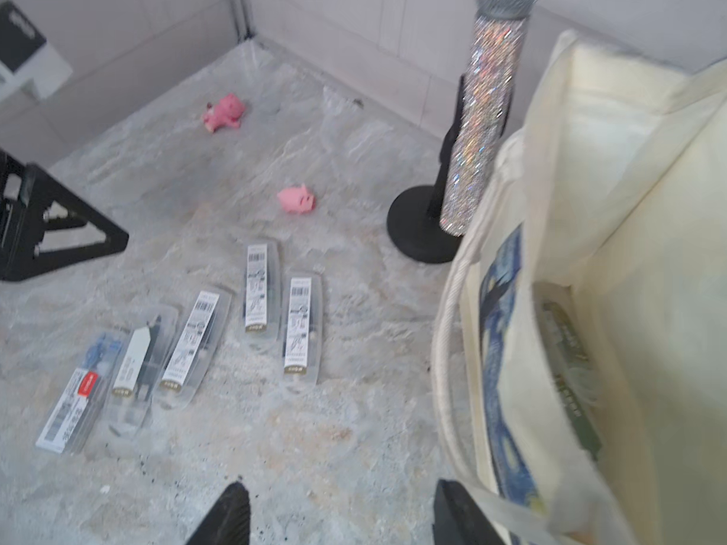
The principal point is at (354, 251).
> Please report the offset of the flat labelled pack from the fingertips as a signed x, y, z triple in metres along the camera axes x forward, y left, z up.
(0.317, -0.233, -0.039)
